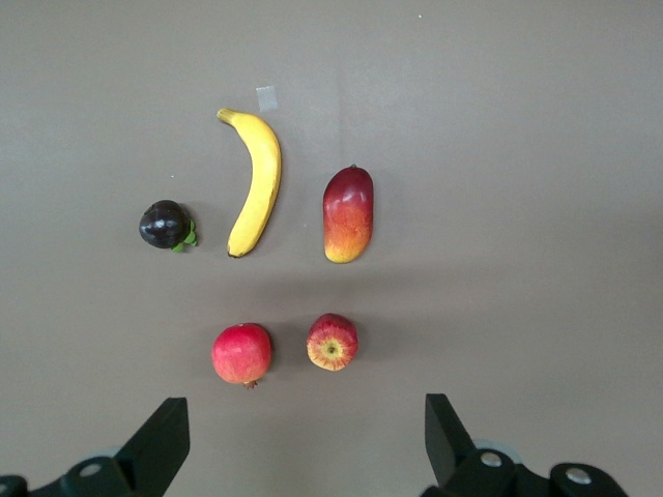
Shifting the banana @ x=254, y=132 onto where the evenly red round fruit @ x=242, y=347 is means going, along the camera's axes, 1.8 cm to the left, 27.2 cm down and 1.7 cm forward.
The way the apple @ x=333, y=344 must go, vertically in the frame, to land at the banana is up.
